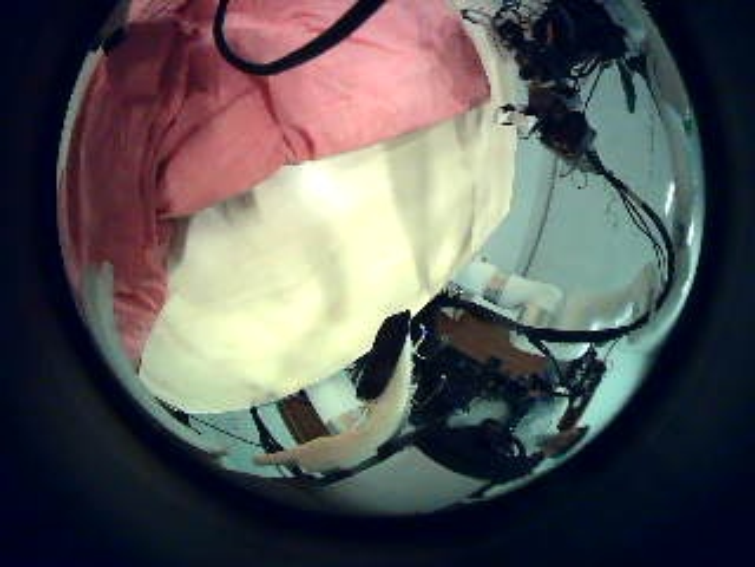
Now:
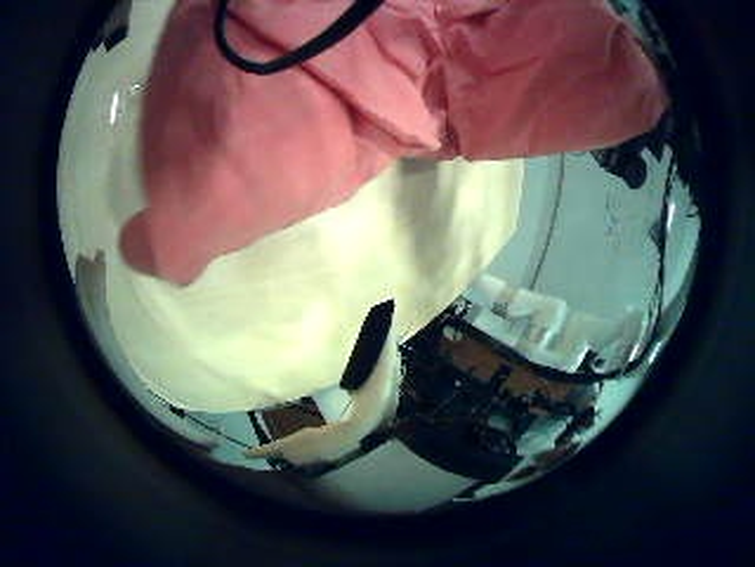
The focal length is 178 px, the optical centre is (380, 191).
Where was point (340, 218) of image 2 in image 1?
[289, 227]
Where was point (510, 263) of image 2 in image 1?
[505, 244]
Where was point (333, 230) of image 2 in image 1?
[283, 240]
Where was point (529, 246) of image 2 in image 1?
[525, 225]
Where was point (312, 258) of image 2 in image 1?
[267, 270]
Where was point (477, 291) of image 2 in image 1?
[468, 278]
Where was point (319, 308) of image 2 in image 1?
[286, 314]
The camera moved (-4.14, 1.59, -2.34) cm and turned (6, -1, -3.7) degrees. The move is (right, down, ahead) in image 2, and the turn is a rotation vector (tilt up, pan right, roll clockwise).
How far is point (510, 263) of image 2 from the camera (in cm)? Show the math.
In image 1: (505, 244)
Lens distortion: too large to triangulate
Depth by eye ≈ 106.7 cm
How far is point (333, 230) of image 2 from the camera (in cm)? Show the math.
In image 1: (283, 240)
Lens distortion: too large to triangulate
Depth by eye ≈ 16.1 cm
